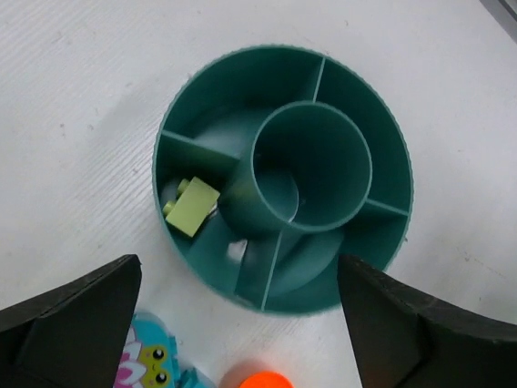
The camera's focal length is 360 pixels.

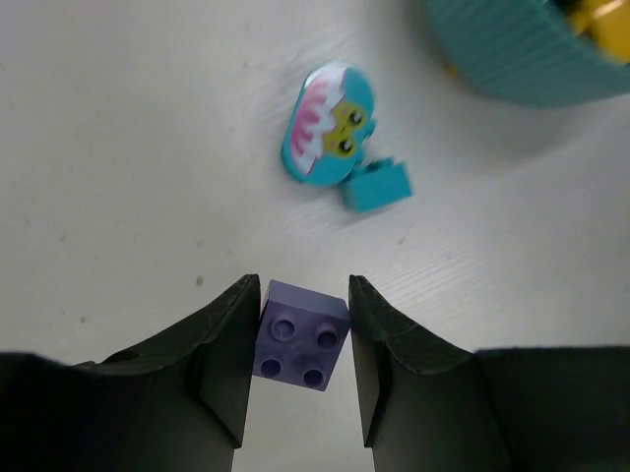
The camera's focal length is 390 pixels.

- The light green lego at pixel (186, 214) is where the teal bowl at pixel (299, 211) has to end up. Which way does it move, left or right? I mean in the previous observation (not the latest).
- left
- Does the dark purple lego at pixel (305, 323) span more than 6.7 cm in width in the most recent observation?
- nope
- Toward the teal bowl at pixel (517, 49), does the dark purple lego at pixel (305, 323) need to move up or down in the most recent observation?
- up
